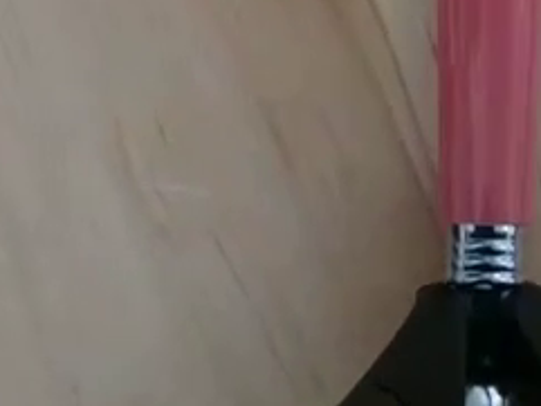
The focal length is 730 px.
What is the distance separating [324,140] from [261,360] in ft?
0.113

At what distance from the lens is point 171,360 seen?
116 millimetres

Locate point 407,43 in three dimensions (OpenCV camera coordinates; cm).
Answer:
(2.1, -2.4, 11.0)

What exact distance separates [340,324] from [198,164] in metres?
0.033

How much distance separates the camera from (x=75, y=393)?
11.9cm

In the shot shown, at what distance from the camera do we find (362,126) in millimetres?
111

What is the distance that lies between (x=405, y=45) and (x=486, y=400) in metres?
0.053

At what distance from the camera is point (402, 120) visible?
109mm

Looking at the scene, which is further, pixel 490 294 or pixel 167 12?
pixel 167 12

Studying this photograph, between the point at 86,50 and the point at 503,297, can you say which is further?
the point at 86,50

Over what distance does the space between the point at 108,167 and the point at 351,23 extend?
0.143 ft

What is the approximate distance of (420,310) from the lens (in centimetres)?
9.3

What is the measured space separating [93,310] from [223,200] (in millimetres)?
26

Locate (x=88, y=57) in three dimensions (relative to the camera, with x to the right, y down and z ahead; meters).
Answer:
(-0.028, -0.023, 0.122)

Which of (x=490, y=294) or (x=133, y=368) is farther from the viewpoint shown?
(x=133, y=368)

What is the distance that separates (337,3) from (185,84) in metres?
0.027

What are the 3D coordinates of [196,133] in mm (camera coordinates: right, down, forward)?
(-11, -11, 117)

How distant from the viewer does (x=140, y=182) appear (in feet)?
0.389

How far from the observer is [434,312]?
9.1 centimetres

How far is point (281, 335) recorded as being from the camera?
112 mm

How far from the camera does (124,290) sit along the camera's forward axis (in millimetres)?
118
